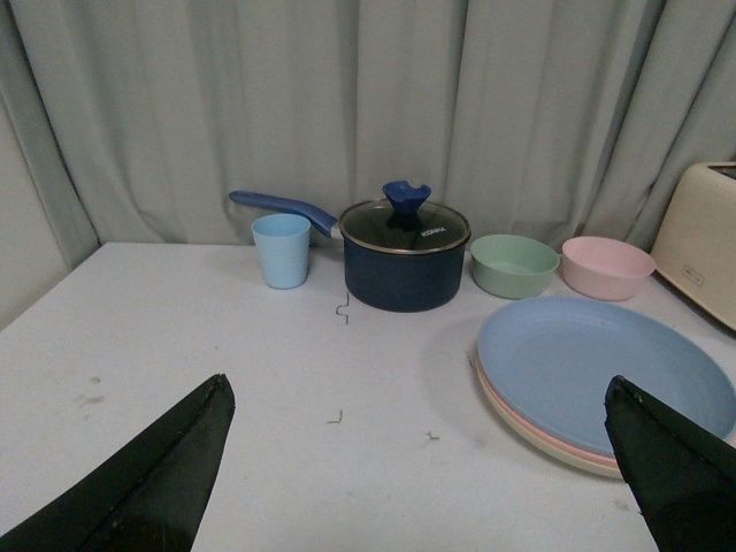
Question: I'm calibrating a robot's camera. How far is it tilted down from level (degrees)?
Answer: Approx. 30°.

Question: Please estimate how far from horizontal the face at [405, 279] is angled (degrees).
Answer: Approx. 83°.

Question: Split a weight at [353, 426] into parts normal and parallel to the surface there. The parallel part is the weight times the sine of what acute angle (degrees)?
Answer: Approx. 0°.

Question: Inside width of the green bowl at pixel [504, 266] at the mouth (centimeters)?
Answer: Approx. 11.0 centimeters.

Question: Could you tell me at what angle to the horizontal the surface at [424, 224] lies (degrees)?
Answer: Approx. 4°.

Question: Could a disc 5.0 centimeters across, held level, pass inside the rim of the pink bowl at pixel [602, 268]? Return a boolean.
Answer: True

